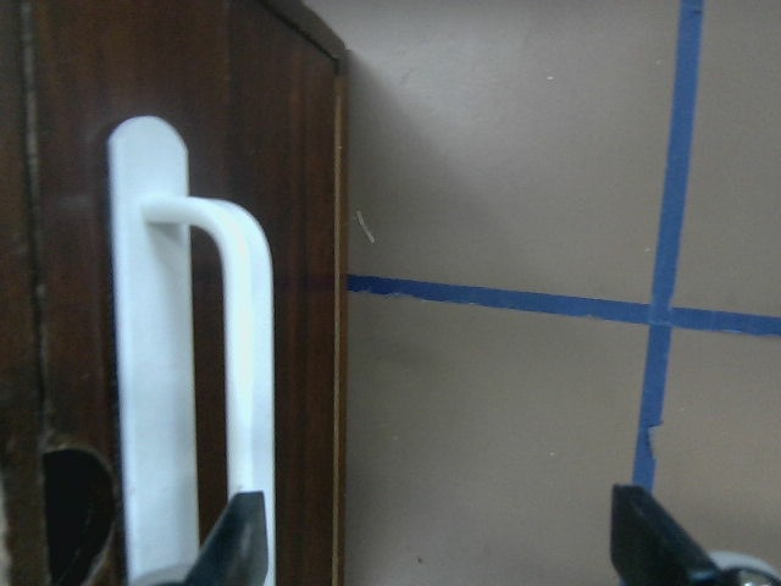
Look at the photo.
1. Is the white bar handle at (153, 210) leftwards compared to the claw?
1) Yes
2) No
1) Yes
